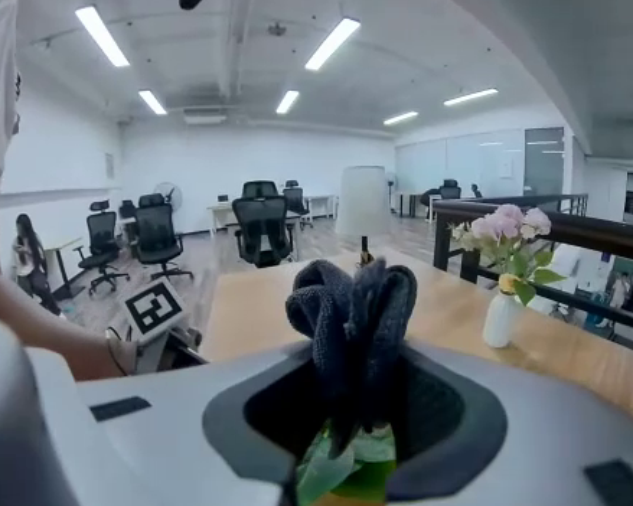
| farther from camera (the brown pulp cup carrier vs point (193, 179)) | not in the image |
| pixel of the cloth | (351, 316) |
